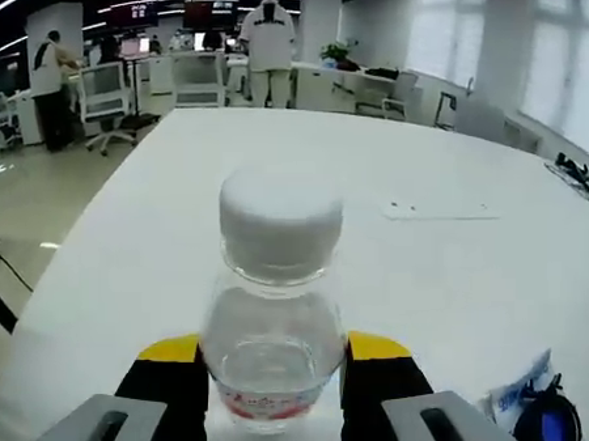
nearer of the spot at (386, 305) and the white table located at (395, 242) = the spot at (386, 305)
nearer of the spot at (253, 83) and the spot at (424, 156) = the spot at (424, 156)
nearer of the spot at (406, 187) and the spot at (284, 182) = the spot at (284, 182)
distance the spot at (424, 156) to the white table located at (395, 242) = 15.9 inches
the spot at (416, 98) depth (from camera) = 106.4 inches
camera depth of the spot at (253, 85) = 96.0 inches
